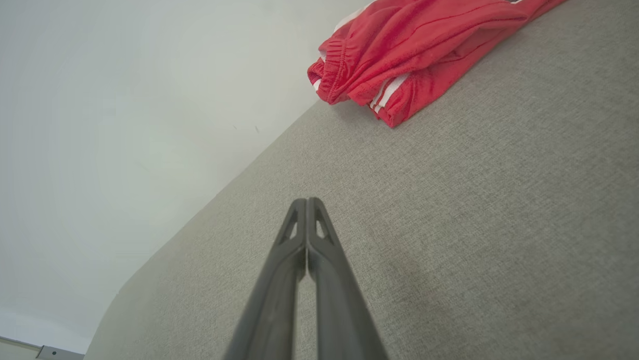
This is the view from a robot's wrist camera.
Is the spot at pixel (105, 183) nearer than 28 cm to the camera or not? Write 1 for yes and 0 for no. 0
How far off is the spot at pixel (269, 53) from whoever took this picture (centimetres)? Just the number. 55.3
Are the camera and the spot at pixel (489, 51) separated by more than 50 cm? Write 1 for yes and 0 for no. 0
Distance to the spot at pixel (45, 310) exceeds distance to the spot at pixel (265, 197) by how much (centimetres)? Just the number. 48.2
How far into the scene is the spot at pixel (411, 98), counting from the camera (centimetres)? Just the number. 22.9
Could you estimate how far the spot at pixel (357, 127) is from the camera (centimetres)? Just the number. 28.7
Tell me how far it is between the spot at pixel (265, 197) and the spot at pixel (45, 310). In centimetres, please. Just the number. 111.7
